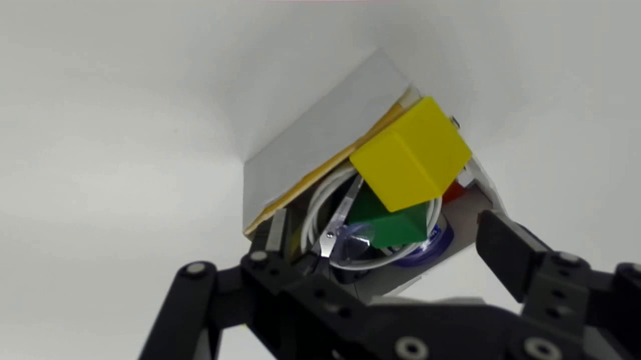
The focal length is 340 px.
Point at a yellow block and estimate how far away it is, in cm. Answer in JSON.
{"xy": [410, 155], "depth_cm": 20.1}
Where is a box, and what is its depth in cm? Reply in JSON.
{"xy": [320, 137], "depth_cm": 28.0}
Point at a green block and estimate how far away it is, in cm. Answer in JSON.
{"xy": [393, 225], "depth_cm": 27.6}
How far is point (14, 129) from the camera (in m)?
0.301
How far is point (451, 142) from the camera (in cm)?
22.0
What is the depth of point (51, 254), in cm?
39.0
